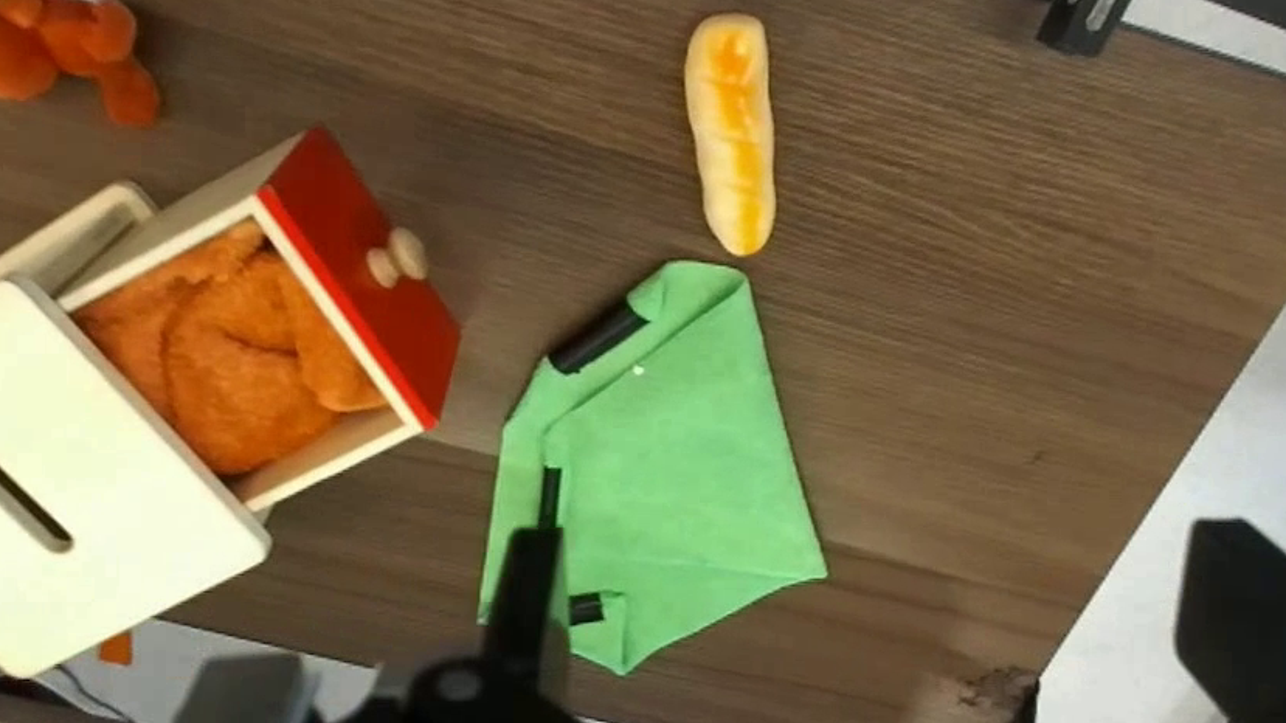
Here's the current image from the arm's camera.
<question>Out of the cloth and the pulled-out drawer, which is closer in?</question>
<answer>The pulled-out drawer.</answer>
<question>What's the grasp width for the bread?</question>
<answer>3.3 centimetres.</answer>
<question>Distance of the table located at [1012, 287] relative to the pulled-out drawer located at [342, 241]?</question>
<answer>29.4 centimetres.</answer>
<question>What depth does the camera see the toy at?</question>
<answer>46.5 centimetres.</answer>
